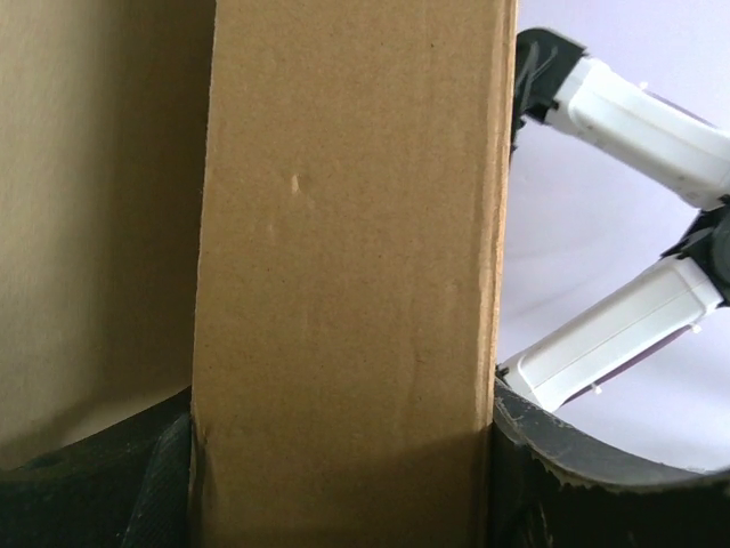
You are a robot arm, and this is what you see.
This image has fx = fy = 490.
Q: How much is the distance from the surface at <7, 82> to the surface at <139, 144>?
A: Roughly 5 centimeters
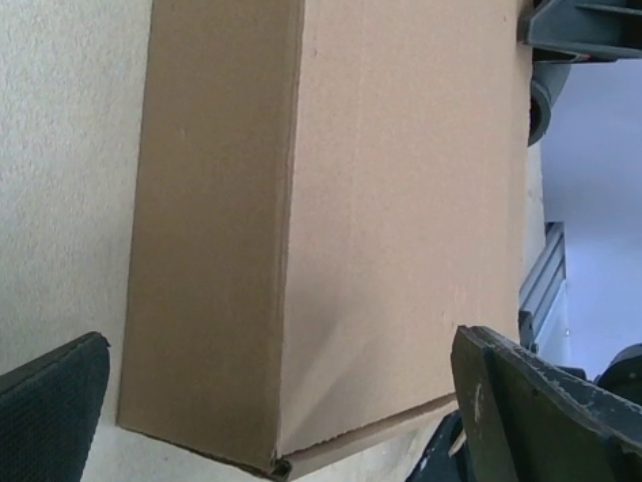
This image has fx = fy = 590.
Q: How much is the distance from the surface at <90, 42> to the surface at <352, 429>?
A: Roughly 13 centimeters
